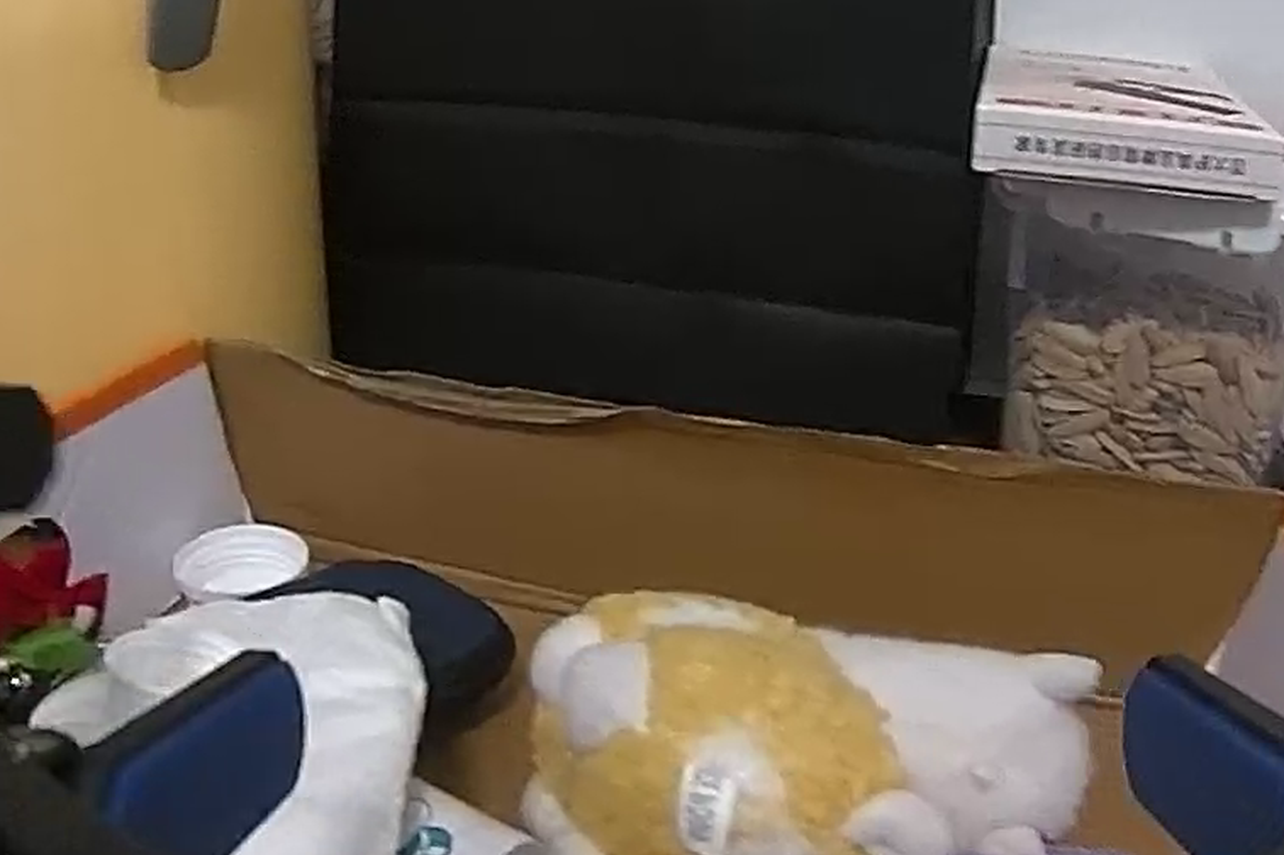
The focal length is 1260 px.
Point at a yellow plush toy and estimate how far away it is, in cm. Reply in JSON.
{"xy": [720, 791], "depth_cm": 17.5}
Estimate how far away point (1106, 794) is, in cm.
29.5
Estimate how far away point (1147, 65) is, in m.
0.481
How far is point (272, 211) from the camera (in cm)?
39.9
